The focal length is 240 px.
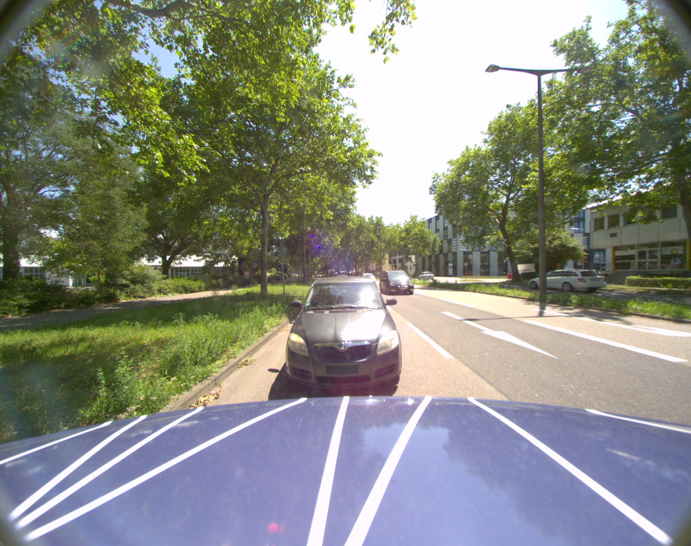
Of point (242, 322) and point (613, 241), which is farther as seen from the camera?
point (613, 241)

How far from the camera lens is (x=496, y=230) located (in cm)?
3095

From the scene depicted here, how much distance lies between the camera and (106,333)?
20.5 feet

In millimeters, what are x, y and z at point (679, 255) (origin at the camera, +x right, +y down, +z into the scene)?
(29385, -1766, 21464)

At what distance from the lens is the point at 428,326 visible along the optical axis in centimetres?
740

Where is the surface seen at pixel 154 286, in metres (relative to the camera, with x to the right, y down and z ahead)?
(-12.16, 0.69, 15.33)

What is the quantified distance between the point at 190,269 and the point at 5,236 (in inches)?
1783

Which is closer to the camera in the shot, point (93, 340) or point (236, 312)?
point (93, 340)

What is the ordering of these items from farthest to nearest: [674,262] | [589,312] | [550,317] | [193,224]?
[674,262]
[193,224]
[589,312]
[550,317]

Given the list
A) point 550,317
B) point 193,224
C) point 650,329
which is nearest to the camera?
point 650,329

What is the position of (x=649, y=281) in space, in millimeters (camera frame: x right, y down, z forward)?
(23811, 478, 19068)

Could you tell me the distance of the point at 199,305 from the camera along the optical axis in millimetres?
11788

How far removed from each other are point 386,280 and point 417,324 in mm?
10324

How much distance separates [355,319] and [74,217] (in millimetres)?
16180

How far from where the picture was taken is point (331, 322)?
367 cm

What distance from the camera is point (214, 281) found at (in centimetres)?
2254

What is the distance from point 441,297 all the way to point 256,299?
11.0 meters

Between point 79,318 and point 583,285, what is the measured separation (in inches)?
994

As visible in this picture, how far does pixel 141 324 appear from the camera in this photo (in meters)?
7.32

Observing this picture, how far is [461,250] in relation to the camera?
61.9 metres

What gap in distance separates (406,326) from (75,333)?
8733 millimetres

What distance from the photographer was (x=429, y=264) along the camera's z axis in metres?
76.2
